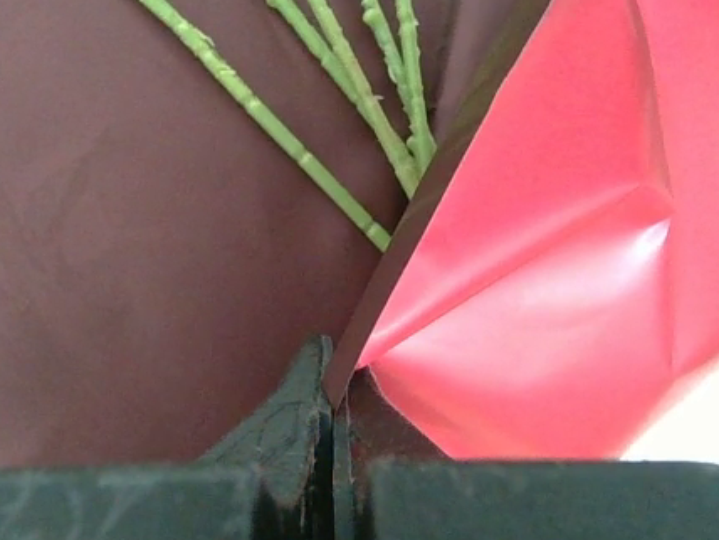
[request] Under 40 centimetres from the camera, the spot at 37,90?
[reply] yes
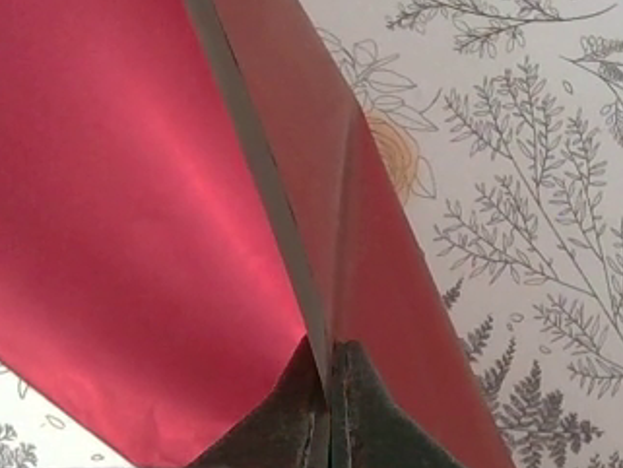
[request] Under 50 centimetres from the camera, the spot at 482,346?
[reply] yes
